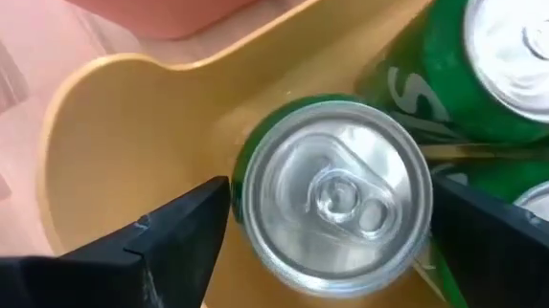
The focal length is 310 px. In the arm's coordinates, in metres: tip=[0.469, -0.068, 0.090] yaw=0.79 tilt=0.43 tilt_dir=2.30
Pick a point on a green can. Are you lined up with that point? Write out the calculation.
Green can: at (329, 193)
Going straight down, the gripper lands at: (333, 192)
Gap right in the picture ≈ -0.005 m
Gap up in the picture ≈ 0.002 m
Picture right, in the arm's axes = (cos(yaw), sin(yaw)) = (cos(0.79), sin(0.79)) = (0.704, 0.710)
Picture up, in the arm's axes = (-sin(yaw), cos(yaw)) = (-0.710, 0.704)
Move = gap right × picture right + gap up × picture up = -0.005 × (0.704, 0.710) + 0.002 × (-0.710, 0.704) = (-0.005, -0.002) m
New position = tip + move = (0.469, -0.068) + (-0.005, -0.002) = (0.464, -0.070) m
Length of the move = √((-0.005)² + (-0.002)²) = 0.005 m
Lined up (within 0.02 m)? 0.005 < 0.02, so yes
